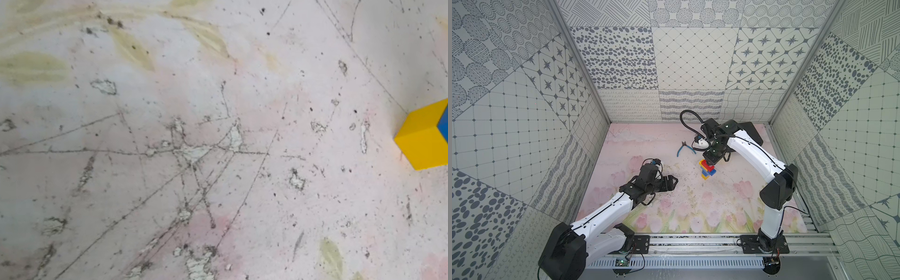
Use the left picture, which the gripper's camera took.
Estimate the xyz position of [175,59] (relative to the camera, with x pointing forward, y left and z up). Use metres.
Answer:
(0.203, 0.023, 0.039)

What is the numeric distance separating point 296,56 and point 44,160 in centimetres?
14.8

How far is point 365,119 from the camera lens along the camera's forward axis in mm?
246

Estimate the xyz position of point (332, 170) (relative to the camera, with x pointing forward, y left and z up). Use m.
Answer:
(0.225, -0.071, -0.019)

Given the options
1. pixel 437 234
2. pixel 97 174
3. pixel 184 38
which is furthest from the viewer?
pixel 437 234

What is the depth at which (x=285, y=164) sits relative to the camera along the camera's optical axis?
0.701 feet

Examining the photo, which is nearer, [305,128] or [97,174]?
[97,174]

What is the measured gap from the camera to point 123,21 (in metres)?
0.20

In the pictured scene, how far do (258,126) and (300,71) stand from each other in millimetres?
49

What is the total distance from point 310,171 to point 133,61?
113mm

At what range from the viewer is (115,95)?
18.8cm

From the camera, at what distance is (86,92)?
184mm

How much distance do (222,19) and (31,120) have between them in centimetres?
10.9

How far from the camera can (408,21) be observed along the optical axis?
0.29 m

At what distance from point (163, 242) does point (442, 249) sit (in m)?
0.21

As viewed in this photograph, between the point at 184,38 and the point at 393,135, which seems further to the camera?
the point at 393,135

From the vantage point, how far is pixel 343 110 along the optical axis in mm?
239

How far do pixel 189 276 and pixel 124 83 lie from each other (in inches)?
3.68

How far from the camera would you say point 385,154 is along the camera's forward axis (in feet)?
0.81

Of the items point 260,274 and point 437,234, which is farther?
point 437,234

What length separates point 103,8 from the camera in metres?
0.20

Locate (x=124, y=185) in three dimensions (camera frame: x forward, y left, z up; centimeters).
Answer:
(18.0, 4.4, -2.1)

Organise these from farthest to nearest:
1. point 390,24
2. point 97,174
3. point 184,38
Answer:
1. point 390,24
2. point 184,38
3. point 97,174
